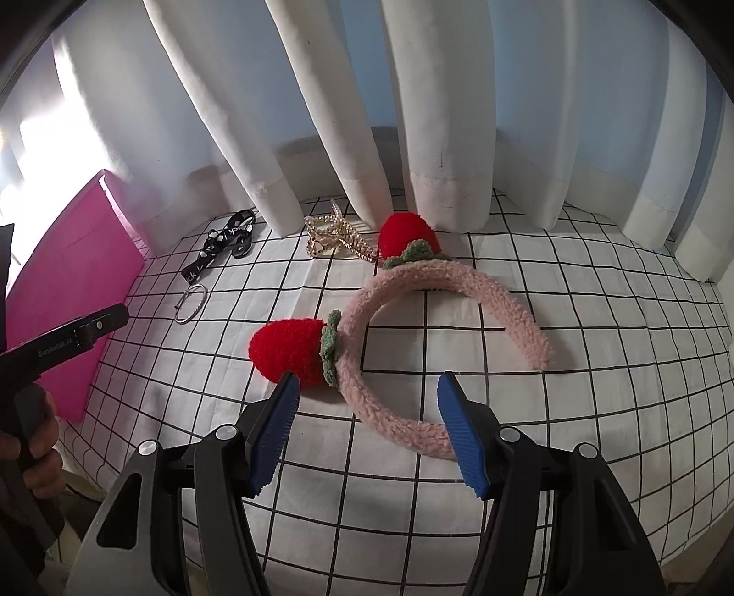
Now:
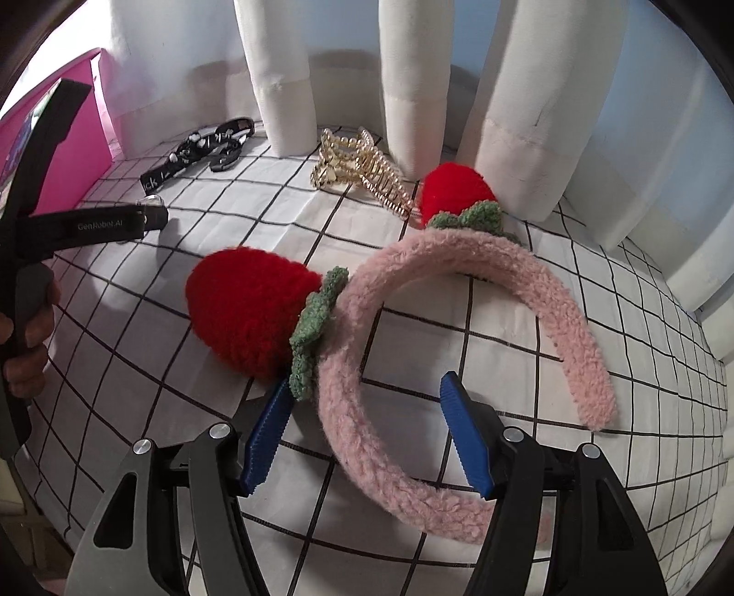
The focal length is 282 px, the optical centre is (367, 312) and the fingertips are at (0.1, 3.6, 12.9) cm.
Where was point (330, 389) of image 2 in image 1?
[342, 374]
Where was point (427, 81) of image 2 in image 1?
[360, 162]
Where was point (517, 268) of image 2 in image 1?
[449, 276]
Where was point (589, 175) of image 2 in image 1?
[517, 172]
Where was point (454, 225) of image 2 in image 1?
[399, 263]
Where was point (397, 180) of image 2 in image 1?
[361, 238]
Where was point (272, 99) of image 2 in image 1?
[262, 199]
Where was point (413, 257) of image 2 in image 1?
[375, 292]
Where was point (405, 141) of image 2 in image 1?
[362, 205]
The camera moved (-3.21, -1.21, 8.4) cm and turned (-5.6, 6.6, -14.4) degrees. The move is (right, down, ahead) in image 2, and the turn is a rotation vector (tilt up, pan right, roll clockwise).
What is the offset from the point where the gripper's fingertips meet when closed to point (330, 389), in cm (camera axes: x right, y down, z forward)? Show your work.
Match in image 1: (342, 374)
Lens distortion: small
Corrected for the turn = (342, 374) rotated by (5.6, -6.6, 14.4) degrees = (298, 335)
Shift in y = 335 - 389 = -54 px
Pixels from centre = 335 - 312 = 23 px
Depth = (focal length * move down - pixels from centre * move ahead) / shift = (282 * (-1.21) - 23 * 8.4) / (-54) = (-341.22 - 193.2) / (-54) = -534.42 / (-54) = 9.9 cm
Right of the camera = (x - centre x) * depth / focal length = (330 - 367) * 9.9 / 282 = -1.3 cm
Down from the camera = (y - centre y) * depth / focal length = (389 - 312) * 9.9 / 282 = 2.7 cm
Offset = (right, down, depth) - fingertips = (-1.3, 2.7, 9.9) - (0.1, 3.6, 12.9) = (-1.4, -0.9, -3.0) cm
Between the fingers? maybe
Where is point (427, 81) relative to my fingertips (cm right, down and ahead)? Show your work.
Match in image 1: (360, 162)
Lens distortion: too large to triangulate
Estimated depth ~ 13.0 cm
Right of the camera ~ 3.7 cm
Down from the camera ~ -14.6 cm
Offset = (right, down, depth) - fingertips = (3.7, -14.6, 13.0) - (0.1, 3.6, 12.9) = (3.6, -18.2, 0.1) cm
Between the fingers? no
